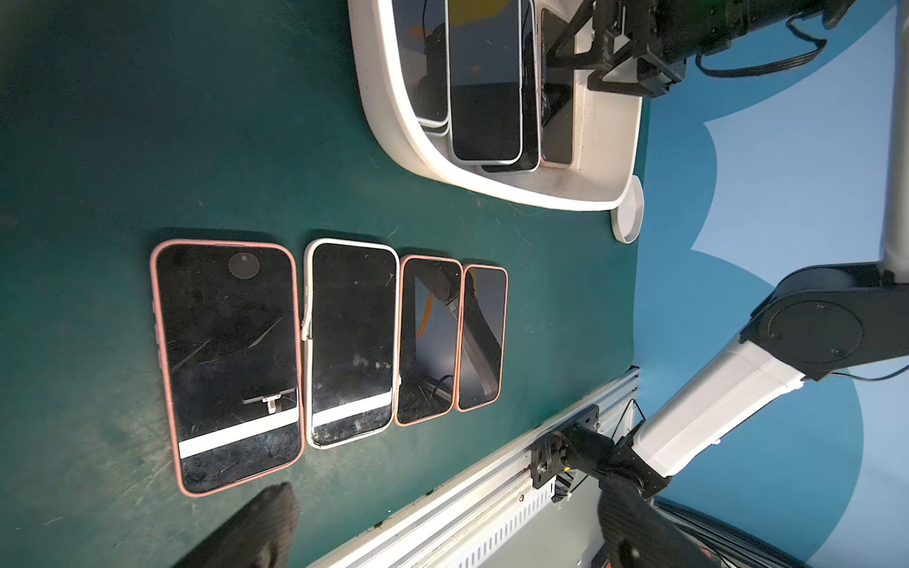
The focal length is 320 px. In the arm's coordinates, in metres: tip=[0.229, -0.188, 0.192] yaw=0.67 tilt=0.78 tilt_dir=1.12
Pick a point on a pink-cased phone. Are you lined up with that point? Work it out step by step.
Pink-cased phone: pixel (175, 241)
Going straight down, the gripper lands at: (286, 349)
Gap right in the image ≈ -0.052 m
Gap up in the image ≈ 0.069 m
Image right, in the arm's axes = (cos(yaw), sin(yaw)) = (cos(0.67), sin(0.67)) = (0.784, 0.621)
Image up, in the arm's axes = (-sin(yaw), cos(yaw)) = (-0.621, 0.784)
Move = gap right * image right + gap up * image up = -0.052 * (0.784, 0.621) + 0.069 * (-0.621, 0.784) = (-0.084, 0.022) m
New position = tip + move = (0.229, -0.188) + (-0.084, 0.022) = (0.145, -0.166) m
Distance to move = sqrt((-0.084)^2 + 0.022^2) = 0.087 m
Lined up (within 0.02 m)? 0.087 >= 0.02, so no
